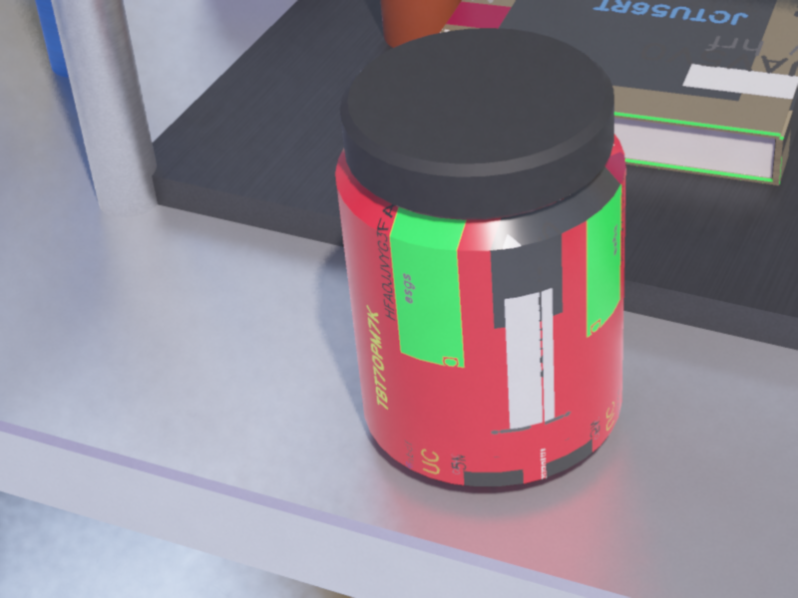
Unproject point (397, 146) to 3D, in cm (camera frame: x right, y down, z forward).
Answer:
(0.0, -3.4, 35.6)

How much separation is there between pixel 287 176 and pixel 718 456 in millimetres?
171

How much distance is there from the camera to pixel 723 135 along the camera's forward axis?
484 mm

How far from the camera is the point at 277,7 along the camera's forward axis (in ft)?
2.038

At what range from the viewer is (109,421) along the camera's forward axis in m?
0.442

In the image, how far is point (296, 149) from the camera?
0.521m

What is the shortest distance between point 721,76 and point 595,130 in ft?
0.525

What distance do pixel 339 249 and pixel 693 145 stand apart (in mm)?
113

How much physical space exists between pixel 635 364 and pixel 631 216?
5.5 centimetres

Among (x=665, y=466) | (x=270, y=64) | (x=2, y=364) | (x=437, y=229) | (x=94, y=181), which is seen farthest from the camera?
(x=270, y=64)

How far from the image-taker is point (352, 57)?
1.852ft

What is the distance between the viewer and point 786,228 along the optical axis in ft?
1.537

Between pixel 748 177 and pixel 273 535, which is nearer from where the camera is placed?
pixel 273 535

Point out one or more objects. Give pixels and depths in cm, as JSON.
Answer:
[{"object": "jar", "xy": [485, 253], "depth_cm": 35.7}]

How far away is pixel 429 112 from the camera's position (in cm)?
36.6

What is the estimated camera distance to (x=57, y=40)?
58.2 centimetres

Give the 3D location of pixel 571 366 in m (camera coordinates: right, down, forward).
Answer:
(0.041, 0.016, 0.386)

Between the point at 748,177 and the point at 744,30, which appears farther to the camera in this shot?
the point at 744,30
